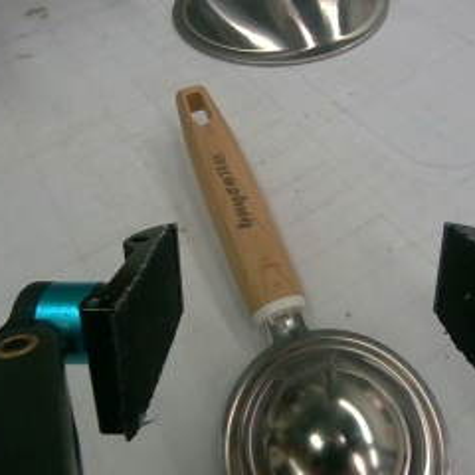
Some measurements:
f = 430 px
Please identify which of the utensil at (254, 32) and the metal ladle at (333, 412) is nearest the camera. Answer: The metal ladle
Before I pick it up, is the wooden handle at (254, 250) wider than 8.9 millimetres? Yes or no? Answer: Yes
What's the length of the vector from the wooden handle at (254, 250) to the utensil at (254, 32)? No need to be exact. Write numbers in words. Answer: One hundred sixty-nine millimetres
